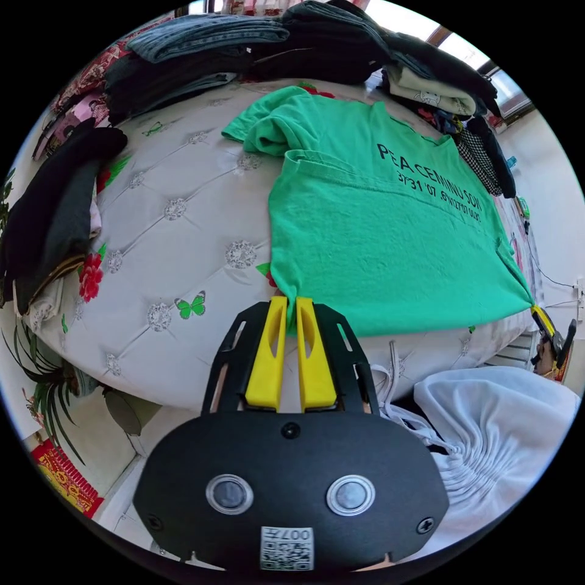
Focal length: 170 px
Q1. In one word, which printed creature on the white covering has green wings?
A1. Butterfly

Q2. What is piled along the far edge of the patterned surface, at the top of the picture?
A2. Folded clothes

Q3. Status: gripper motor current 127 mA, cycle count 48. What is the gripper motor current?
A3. The gripper motor current is 127 mA.

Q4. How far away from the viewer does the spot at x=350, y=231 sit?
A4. ~24.9 cm

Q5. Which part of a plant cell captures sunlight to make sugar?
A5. The chloroplast

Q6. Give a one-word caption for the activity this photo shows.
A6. Folding

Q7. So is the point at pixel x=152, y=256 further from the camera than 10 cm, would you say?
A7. yes

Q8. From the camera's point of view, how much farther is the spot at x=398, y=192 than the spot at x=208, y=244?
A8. ~3.7 cm

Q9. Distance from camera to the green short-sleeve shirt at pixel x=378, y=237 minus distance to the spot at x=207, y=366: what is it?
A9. ~4.6 cm

